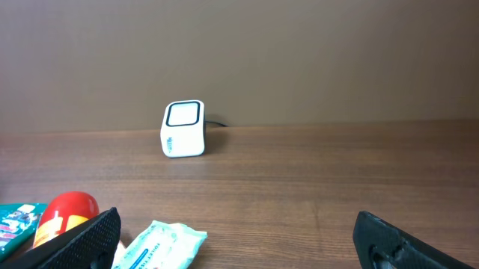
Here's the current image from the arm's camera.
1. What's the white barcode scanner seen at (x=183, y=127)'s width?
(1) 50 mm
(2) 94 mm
(2)
